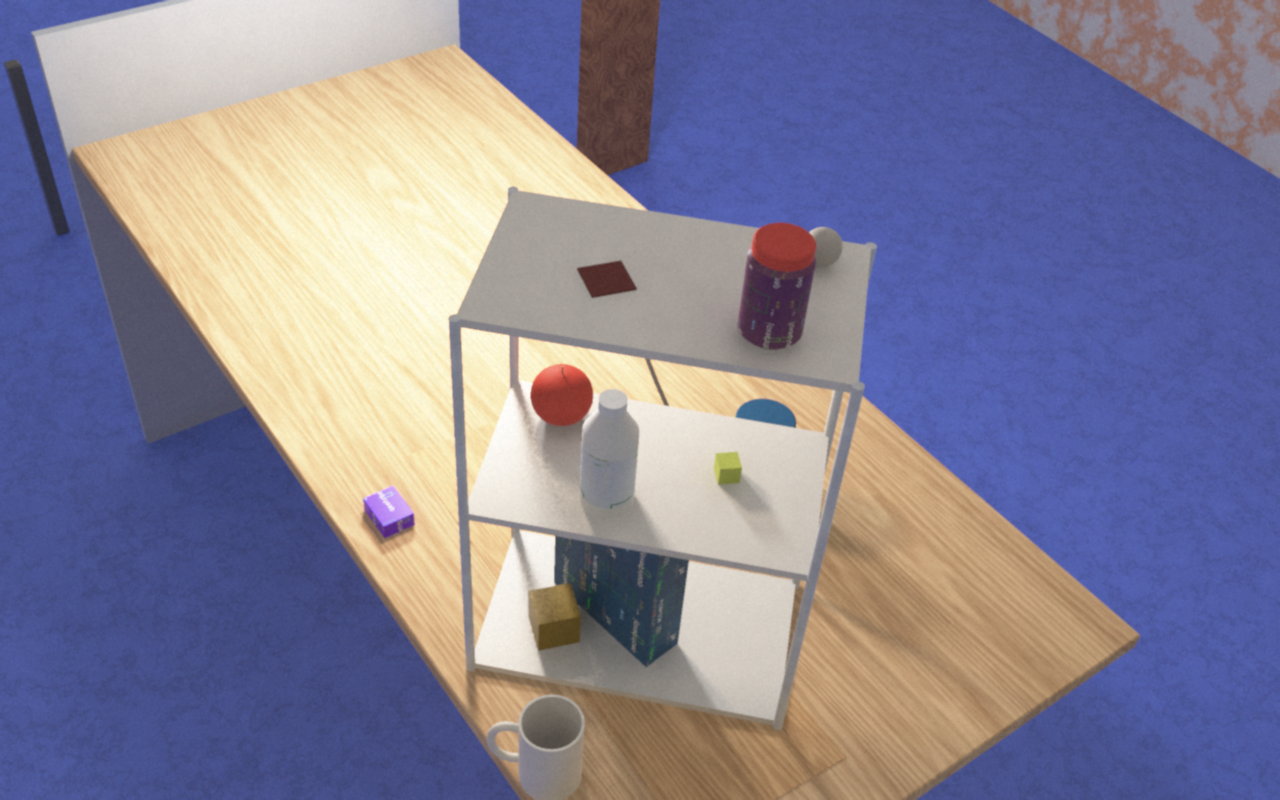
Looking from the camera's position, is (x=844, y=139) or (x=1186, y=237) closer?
(x=1186, y=237)

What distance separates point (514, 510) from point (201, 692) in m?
1.281

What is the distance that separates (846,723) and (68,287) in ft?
7.992

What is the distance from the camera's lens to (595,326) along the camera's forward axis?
123.0 cm

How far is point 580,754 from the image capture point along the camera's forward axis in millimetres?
1455

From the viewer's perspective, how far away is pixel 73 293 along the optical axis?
3.223m

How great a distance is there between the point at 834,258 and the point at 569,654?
2.035 ft

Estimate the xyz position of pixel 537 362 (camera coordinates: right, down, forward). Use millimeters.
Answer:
(-158, -58, 2021)

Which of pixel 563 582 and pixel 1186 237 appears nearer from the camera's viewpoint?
pixel 563 582

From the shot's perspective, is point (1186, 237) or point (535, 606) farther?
point (1186, 237)

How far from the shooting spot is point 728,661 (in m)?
1.623

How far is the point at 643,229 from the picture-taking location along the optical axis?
52.99 inches

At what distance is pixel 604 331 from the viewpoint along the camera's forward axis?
1225 millimetres

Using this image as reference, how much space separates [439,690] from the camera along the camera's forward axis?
2459mm

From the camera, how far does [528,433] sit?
4.942 feet

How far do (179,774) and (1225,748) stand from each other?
191.6 cm

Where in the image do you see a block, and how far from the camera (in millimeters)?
(554, 616), 1591 millimeters

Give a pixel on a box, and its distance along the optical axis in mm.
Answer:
(388, 511), 1751 mm

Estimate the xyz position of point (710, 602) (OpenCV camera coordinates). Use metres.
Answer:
(0.091, 0.260, 1.688)
